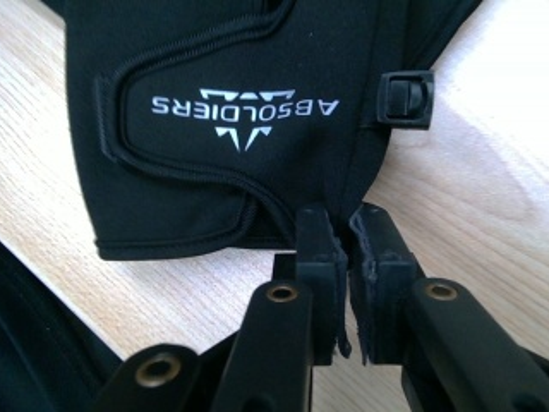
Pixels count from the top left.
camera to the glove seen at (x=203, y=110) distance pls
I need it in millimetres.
From the viewpoint of this photo, the glove seen at (x=203, y=110) is 83 mm away.
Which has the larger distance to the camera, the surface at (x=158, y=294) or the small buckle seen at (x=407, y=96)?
Measured from the camera, the farther of the surface at (x=158, y=294) and the small buckle seen at (x=407, y=96) is the surface at (x=158, y=294).
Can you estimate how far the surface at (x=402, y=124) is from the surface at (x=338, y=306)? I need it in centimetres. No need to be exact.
The real-world distance between the surface at (x=338, y=306) and the surface at (x=402, y=124) is approximately 4 cm.
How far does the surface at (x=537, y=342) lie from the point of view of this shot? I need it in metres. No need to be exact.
Along the camera's viewing axis, the surface at (x=537, y=342) is 0.10 m out.
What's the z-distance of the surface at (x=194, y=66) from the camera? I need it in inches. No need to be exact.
The range from the camera to the surface at (x=194, y=66) is 3 in.
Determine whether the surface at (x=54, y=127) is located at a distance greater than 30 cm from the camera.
no
